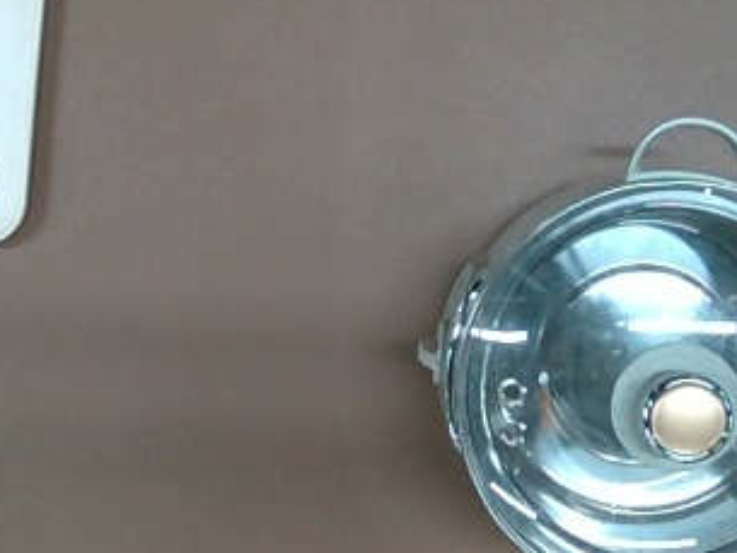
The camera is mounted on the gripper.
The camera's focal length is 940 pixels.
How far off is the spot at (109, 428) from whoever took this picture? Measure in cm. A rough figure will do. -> 69 cm
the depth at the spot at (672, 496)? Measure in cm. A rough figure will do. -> 58 cm
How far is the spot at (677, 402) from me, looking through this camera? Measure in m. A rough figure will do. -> 0.46 m
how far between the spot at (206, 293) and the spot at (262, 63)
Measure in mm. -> 164 mm
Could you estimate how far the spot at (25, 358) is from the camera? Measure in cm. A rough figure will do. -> 69 cm
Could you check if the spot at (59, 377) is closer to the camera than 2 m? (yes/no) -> yes
